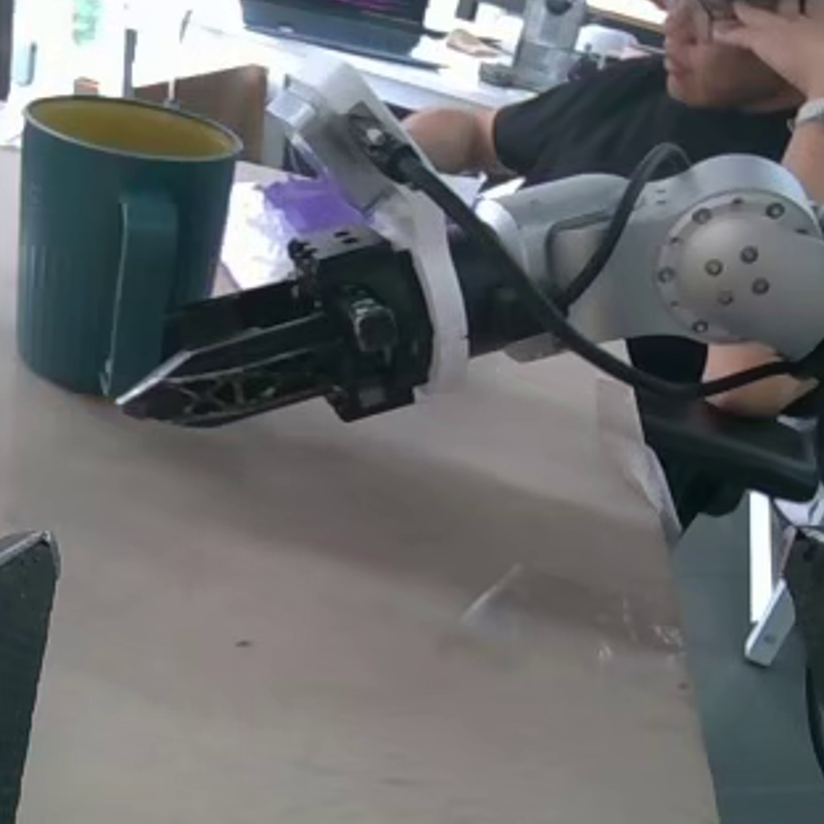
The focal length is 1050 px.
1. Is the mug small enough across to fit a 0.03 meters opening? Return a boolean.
false
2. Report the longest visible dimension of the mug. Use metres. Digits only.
0.114
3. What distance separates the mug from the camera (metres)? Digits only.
0.355
